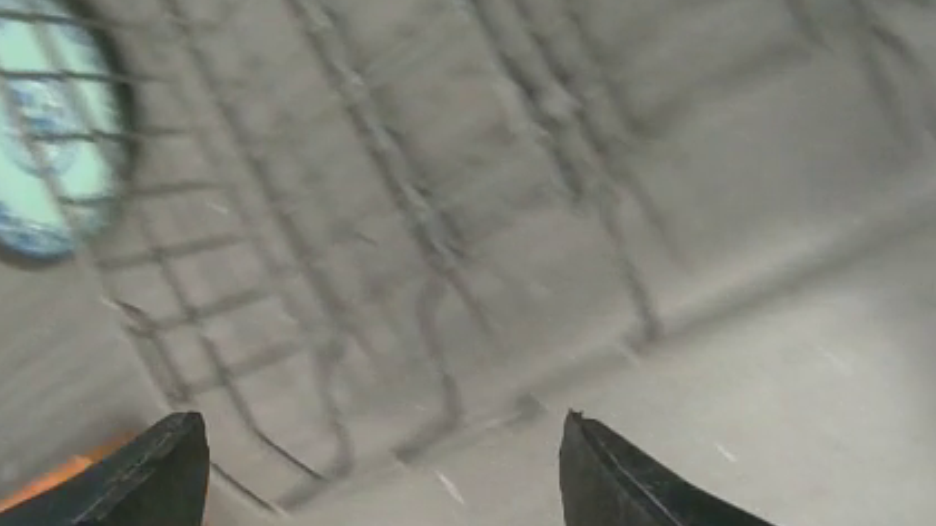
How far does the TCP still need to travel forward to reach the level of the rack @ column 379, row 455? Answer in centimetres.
14.1
